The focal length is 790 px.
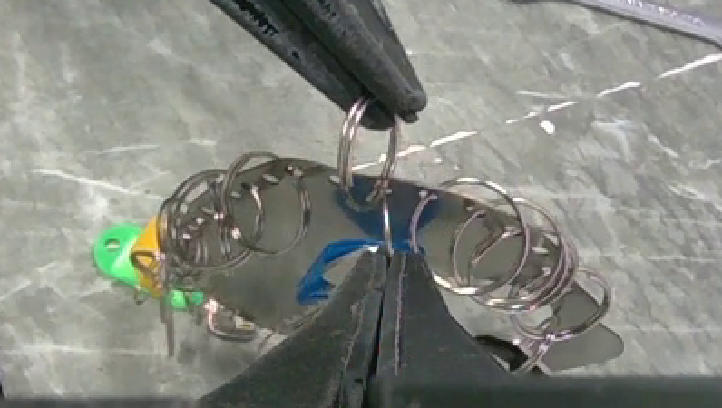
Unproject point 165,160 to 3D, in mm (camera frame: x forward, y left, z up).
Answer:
(339, 81, 19)

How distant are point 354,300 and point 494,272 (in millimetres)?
51

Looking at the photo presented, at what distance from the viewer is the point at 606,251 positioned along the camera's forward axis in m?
0.357

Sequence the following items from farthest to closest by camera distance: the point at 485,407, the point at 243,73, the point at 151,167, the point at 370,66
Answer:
the point at 243,73 > the point at 151,167 > the point at 370,66 > the point at 485,407

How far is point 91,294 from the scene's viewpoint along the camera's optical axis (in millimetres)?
312

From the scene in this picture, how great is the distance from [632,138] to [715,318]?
0.095 metres

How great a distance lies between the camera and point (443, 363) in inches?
3.52

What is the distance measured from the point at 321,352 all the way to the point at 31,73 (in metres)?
0.294

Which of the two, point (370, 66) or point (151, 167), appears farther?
point (151, 167)

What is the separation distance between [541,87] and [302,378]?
0.324 meters

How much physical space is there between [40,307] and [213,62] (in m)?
0.128

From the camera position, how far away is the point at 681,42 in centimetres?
41.5

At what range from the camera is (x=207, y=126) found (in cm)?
34.9

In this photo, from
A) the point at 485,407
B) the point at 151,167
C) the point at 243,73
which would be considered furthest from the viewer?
the point at 243,73

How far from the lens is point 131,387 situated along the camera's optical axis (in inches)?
11.86

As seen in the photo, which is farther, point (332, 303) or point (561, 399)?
point (332, 303)

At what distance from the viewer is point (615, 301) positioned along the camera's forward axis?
1.139ft

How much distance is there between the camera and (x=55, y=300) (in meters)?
0.310

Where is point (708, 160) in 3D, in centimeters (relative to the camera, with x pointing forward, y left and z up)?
(38.7, -17.7, 2.2)

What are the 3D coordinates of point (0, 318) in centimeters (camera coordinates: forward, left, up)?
(30.4, 13.3, -4.2)

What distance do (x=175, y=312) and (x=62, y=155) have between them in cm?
8.3

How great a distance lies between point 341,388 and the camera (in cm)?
8.4
